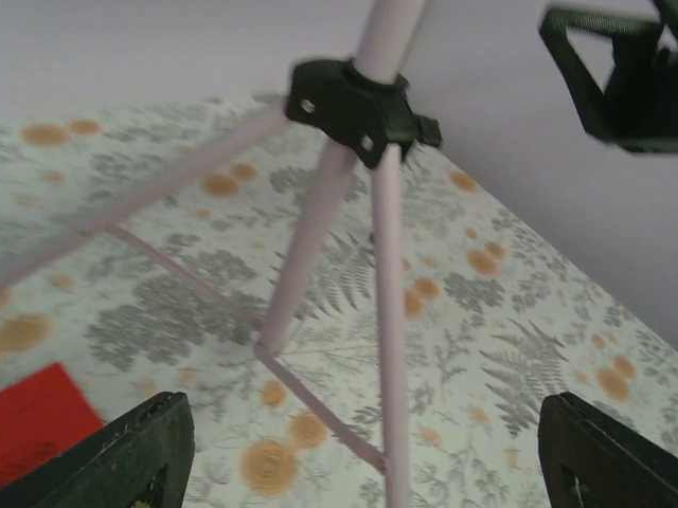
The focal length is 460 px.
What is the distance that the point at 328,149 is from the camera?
22.1 cm

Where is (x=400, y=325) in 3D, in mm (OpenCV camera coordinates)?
(29, 33, 210)

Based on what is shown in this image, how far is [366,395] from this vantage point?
15.34 inches

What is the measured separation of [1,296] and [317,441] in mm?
262

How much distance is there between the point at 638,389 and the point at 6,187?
67.2 cm

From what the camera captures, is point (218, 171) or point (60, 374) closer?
point (60, 374)

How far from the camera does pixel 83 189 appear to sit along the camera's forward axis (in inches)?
17.65

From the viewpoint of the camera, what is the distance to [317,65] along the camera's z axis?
0.20 metres

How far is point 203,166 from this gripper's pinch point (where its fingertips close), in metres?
0.17

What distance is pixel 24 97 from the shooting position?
477 millimetres

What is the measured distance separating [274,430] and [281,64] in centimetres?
51.8

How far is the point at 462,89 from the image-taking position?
0.72 m

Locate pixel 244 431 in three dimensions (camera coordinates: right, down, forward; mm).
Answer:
(-69, 130, 338)

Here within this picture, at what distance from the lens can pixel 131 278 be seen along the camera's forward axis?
398mm

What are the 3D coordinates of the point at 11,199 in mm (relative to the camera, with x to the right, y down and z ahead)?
(-291, -48, 417)

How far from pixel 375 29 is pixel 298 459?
0.29 metres

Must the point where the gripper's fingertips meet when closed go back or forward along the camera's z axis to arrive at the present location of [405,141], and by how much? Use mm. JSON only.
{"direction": "forward", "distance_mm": 99}

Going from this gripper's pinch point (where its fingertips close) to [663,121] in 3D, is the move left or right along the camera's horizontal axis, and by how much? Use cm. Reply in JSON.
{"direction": "right", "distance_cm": 15.9}

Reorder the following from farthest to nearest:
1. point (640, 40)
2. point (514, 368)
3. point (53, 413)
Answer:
point (514, 368), point (53, 413), point (640, 40)

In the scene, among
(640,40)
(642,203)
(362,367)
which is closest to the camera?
(640,40)

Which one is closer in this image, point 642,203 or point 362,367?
point 362,367

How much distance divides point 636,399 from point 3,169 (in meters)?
0.68

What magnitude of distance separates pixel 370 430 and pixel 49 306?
0.27 metres

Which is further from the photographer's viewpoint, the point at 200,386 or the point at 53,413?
the point at 200,386

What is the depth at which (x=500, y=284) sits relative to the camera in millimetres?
548

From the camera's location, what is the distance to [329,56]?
0.71m

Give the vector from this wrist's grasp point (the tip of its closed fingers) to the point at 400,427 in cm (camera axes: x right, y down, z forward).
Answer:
(2.4, 4.9, 12.4)
